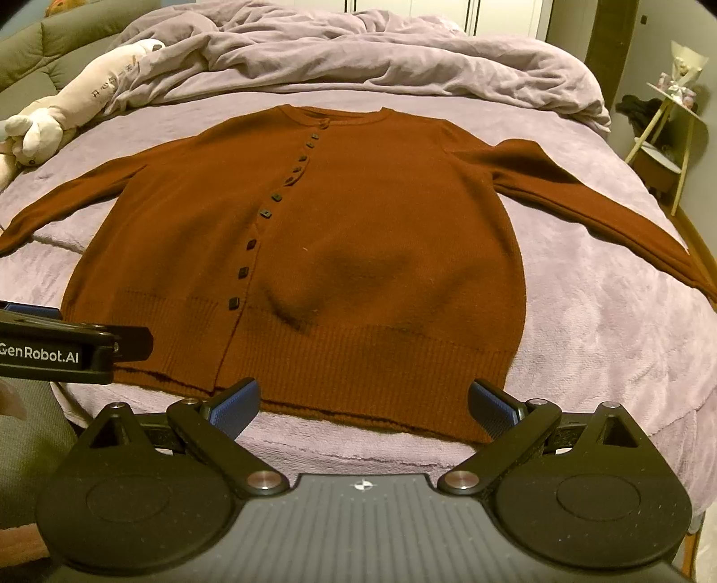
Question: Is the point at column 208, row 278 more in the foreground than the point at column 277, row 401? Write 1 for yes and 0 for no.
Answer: 0

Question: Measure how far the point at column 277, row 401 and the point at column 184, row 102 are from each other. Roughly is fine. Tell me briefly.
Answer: Roughly 86 cm in a straight line.

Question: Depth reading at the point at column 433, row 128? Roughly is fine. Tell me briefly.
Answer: About 49 cm.

